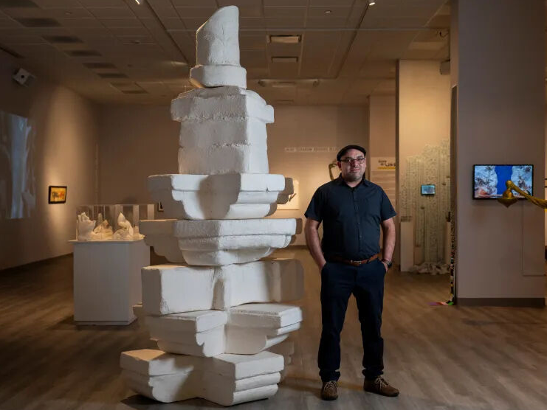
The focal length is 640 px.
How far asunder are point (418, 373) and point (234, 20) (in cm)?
311

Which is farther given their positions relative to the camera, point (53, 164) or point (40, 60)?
point (53, 164)

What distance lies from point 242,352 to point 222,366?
23 cm

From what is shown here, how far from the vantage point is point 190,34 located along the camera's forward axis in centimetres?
1064

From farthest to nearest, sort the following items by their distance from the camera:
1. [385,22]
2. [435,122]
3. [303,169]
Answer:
[303,169], [435,122], [385,22]

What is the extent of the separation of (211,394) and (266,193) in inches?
57.1

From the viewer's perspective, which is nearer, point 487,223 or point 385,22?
point 487,223

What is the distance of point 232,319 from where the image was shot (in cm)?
456

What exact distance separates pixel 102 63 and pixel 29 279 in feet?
15.0

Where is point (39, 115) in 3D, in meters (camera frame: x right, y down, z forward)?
(-5.20, -1.99, 14.38)

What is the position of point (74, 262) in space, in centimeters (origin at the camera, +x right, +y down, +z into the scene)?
(-229, 66, 745)

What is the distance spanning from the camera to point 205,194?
4.60 metres

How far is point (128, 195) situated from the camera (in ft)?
62.3

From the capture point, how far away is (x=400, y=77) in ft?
40.7

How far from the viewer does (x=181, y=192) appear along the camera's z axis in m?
4.46

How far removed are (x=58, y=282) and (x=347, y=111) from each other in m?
10.5

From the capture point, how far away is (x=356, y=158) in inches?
175

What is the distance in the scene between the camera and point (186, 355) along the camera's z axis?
4.58 m

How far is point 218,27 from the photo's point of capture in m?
4.76

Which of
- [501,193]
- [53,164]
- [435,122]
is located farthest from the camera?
[53,164]

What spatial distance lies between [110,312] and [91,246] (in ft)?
2.56

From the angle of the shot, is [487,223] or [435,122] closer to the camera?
[487,223]

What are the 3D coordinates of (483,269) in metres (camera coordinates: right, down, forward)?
(2.76, 0.85, 8.46)
